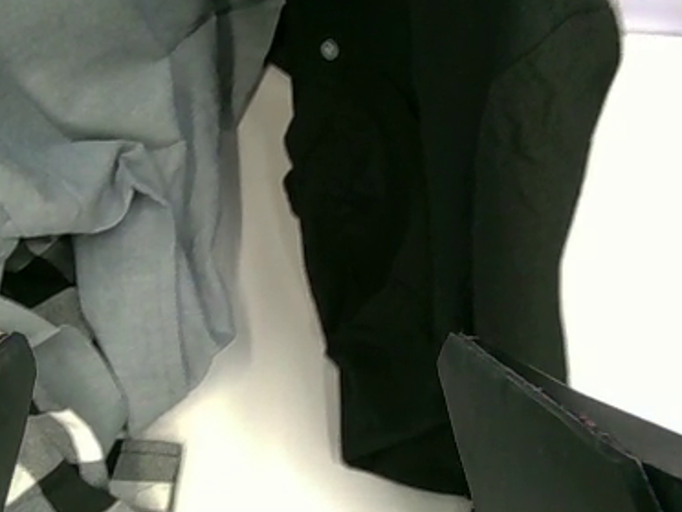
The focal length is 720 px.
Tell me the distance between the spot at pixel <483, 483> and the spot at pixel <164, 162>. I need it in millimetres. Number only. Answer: 332
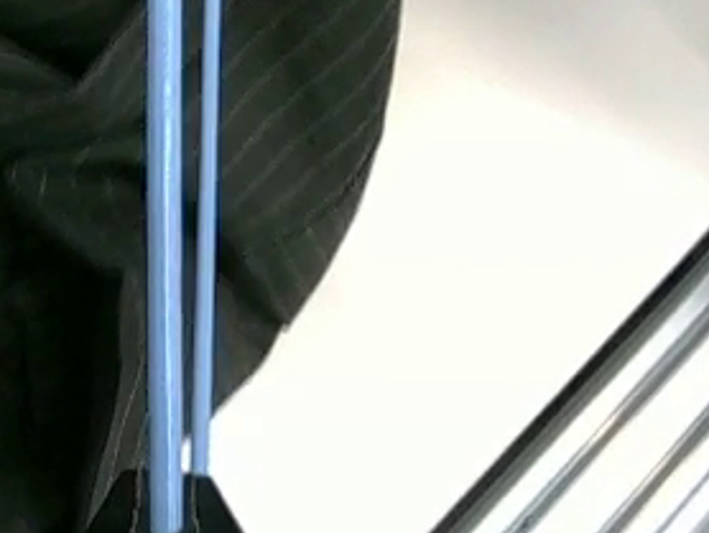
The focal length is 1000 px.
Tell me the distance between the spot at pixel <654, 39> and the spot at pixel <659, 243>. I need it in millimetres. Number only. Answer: 103
